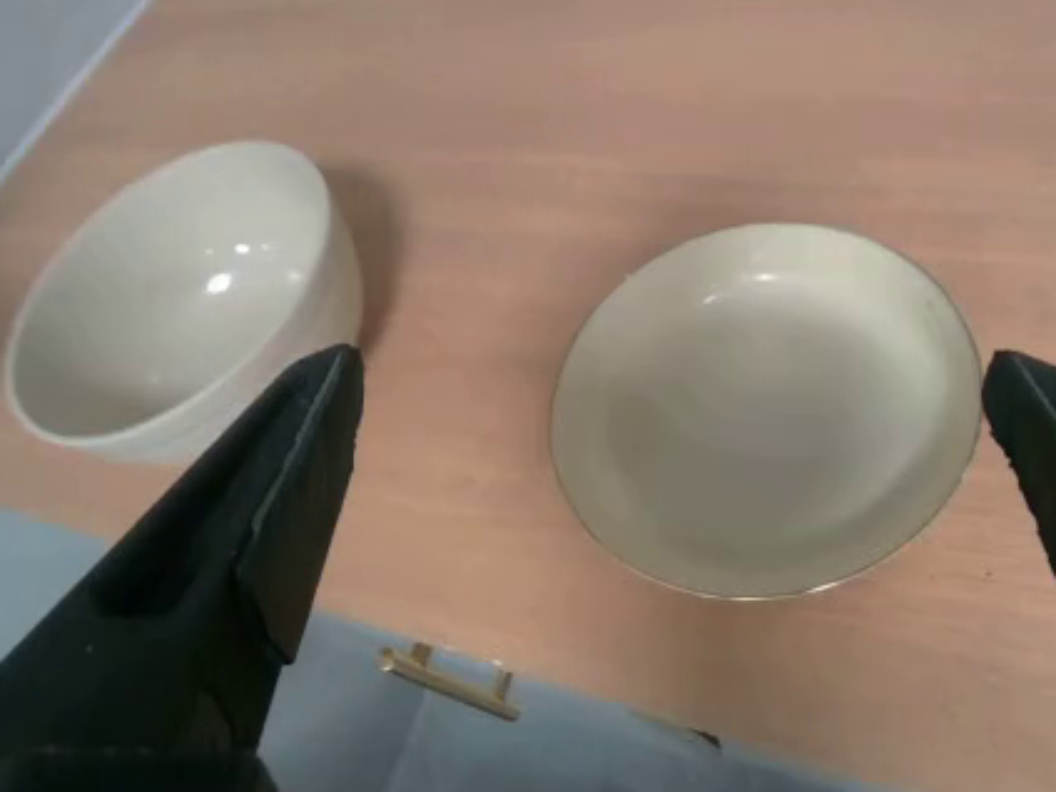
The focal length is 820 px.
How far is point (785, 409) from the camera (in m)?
0.301
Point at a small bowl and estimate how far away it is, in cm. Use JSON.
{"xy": [200, 285], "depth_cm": 38.5}
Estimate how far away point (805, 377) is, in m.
0.308
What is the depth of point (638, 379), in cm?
32.5
